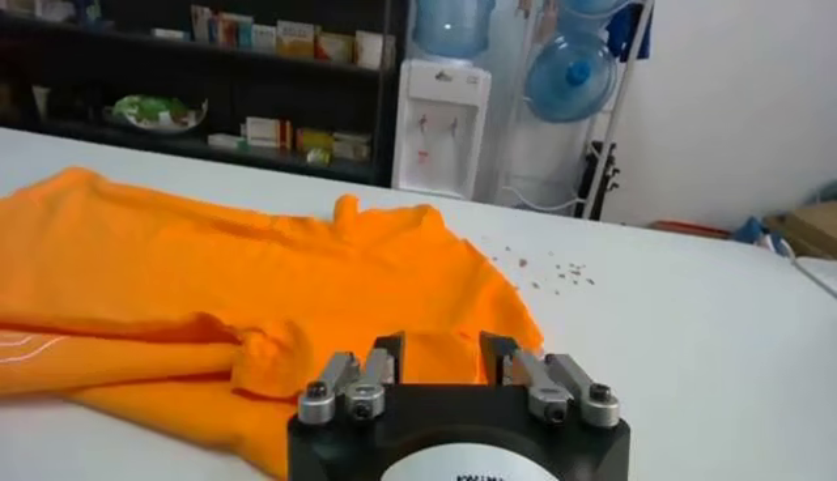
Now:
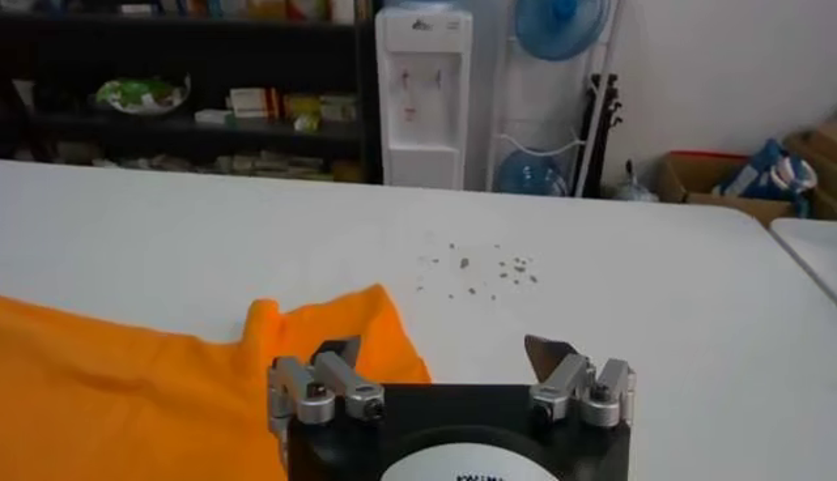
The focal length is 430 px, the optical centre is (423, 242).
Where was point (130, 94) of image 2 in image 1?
[146, 110]
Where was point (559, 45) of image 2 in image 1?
[569, 107]
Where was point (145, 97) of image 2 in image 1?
[162, 114]
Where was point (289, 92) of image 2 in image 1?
[303, 126]
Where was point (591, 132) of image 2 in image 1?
[592, 192]
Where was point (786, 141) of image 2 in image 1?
[765, 221]
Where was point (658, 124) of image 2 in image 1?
[650, 194]
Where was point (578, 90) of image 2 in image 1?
[578, 156]
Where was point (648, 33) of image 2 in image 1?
[644, 110]
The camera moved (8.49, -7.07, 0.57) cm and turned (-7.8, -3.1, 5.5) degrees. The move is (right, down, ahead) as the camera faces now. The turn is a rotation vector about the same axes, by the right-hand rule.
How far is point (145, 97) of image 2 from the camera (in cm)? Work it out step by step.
In image 1: (162, 114)
Lens distortion: small
Corrected for the turn = (162, 114) rotated by (7.8, 3.1, -5.5) degrees = (168, 78)
Shift in x = 168 − 145 = 23 px
Pixels from centre = 168 − 423 = -255 px
Depth = (focal length × move right − pixels from centre × move ahead) ÷ shift = (430 × 8.49 − (-255) × 0.57) ÷ 23 = (3650.7 − (-145.35)) ÷ 23 = 3796.05 ÷ 23 = 165.0 cm
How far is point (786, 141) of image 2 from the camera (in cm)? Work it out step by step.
In image 1: (765, 221)
Lens distortion: small
Corrected for the turn = (765, 221) rotated by (7.8, 3.1, -5.5) degrees = (806, 123)
Shift in x = 806 − 786 = 20 px
Pixels from centre = 806 − 423 = 383 px
Depth = (focal length × move right − pixels from centre × move ahead) ÷ shift = (430 × 8.49 − 383 × 0.57) ÷ 20 = (3650.7 − 218.31) ÷ 20 = 3432.39 ÷ 20 = 171.6 cm
